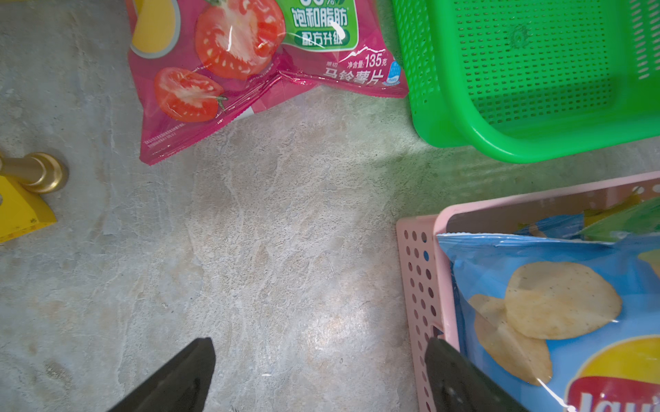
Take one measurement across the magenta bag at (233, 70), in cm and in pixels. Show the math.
Actual size: about 16.6 cm
Edges: (134, 82), (389, 52)
Apparent size = sqrt((389 - 134)^2 + (82 - 52)^2) = 257 px
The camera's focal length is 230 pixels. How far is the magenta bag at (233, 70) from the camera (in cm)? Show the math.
Depth = focal length * actual size / apparent size = 230 * 16.6 / 257 = 14.9 cm
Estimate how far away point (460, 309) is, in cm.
16.8
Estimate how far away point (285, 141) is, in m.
0.224
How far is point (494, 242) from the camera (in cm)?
14.8
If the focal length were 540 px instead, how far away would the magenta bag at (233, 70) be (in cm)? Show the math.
Depth = focal length * actual size / apparent size = 540 * 16.6 / 257 = 34.9 cm
